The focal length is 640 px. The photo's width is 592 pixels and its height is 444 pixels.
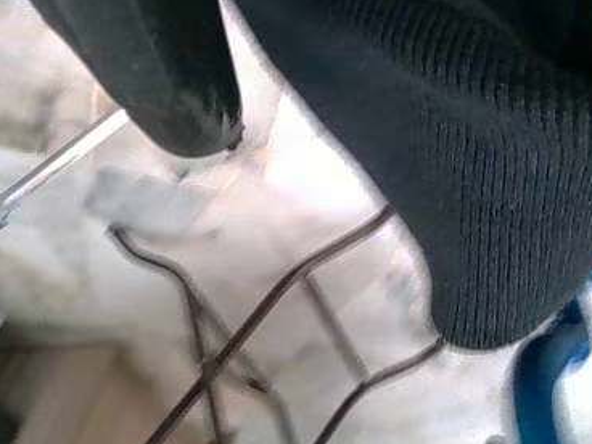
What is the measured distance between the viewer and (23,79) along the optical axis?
108.0 cm

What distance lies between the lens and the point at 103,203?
124.2 centimetres

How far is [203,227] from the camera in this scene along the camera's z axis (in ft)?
4.058

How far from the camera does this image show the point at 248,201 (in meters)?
1.165

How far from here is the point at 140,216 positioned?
1248 mm

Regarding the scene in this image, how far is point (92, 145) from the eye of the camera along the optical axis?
0.971 m

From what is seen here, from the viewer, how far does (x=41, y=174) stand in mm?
959

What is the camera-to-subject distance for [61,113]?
1.110 metres

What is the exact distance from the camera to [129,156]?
1.144m
